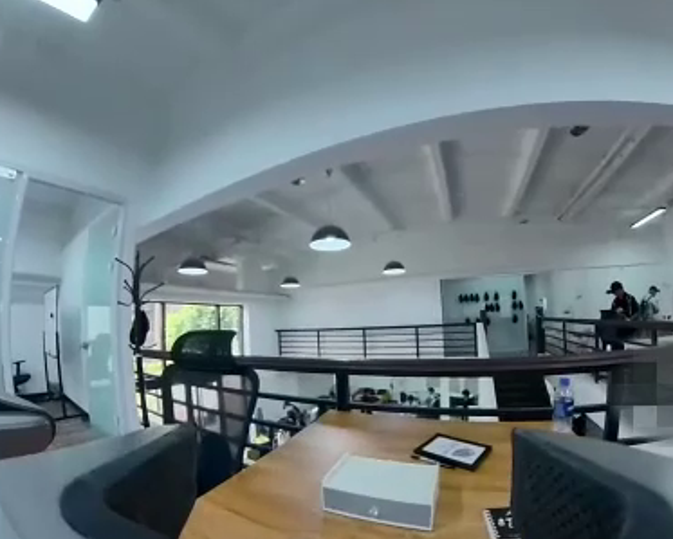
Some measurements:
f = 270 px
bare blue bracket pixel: not found
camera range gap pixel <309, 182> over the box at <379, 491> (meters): 4.1
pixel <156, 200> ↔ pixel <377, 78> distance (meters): 2.1
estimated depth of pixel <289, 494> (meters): 0.5
